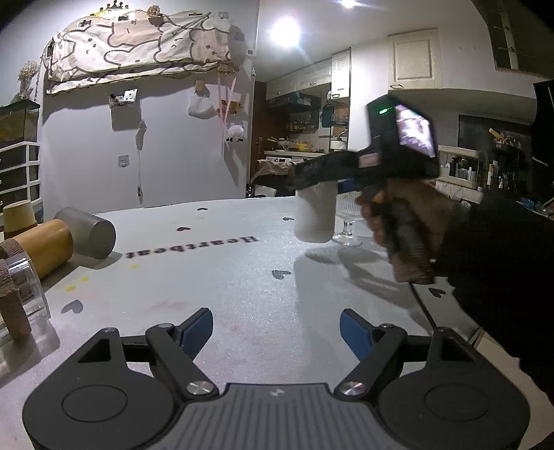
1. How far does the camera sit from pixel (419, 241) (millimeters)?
Close to 224 mm.
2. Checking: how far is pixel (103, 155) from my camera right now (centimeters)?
96.1 cm.
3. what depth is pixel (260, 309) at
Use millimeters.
I'd estimate 245 mm.
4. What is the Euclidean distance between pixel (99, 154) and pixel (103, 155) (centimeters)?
They're about 2.4 cm apart.
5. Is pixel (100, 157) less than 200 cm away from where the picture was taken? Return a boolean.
True
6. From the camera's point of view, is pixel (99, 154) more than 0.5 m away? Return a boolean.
True
